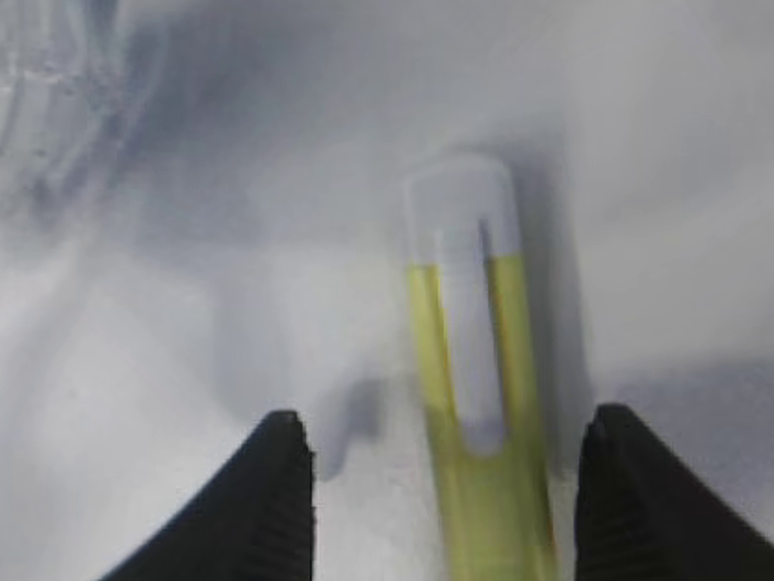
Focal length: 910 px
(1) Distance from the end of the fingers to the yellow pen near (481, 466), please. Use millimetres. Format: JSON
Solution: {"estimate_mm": 7}
